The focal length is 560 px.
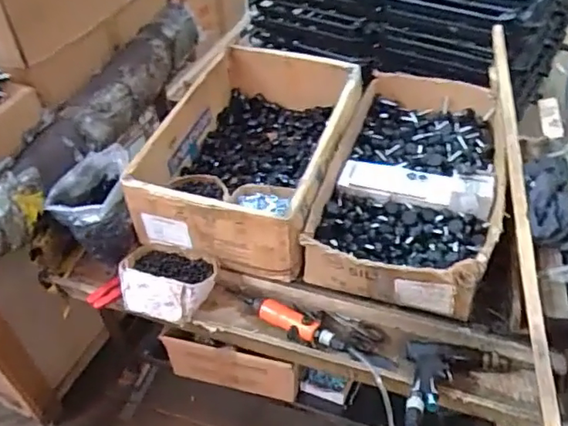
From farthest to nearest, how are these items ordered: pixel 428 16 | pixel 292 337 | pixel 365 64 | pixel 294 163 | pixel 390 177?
pixel 365 64
pixel 428 16
pixel 294 163
pixel 390 177
pixel 292 337

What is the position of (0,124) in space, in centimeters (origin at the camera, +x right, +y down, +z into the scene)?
(-57.4, -17.9, 113.8)

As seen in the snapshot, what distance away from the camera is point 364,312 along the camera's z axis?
1.07 m

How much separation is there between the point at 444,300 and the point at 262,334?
1.078 feet

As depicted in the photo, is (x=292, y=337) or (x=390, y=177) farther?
(x=390, y=177)

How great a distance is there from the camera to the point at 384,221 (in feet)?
3.70

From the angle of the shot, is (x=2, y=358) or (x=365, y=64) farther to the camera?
(x=365, y=64)

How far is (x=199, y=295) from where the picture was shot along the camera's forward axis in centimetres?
102.2

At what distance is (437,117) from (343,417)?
2.570 ft

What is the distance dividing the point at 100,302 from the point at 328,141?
544 mm

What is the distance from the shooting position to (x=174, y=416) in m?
1.63

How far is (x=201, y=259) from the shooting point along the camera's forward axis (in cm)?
111.4

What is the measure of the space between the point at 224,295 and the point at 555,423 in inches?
24.56

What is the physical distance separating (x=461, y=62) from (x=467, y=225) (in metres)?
0.96

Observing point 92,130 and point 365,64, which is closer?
point 92,130

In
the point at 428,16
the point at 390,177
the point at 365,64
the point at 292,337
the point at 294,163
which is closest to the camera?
the point at 292,337

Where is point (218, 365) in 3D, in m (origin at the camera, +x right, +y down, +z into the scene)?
(-0.166, 0.384, 1.416)

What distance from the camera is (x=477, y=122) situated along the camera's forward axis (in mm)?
1303

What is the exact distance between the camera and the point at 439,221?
1.10 metres

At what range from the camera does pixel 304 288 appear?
1.10 m

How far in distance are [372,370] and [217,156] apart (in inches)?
24.44

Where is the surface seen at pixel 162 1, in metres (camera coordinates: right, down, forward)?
(-0.320, -0.556, 1.483)

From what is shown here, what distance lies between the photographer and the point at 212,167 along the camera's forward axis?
1310mm
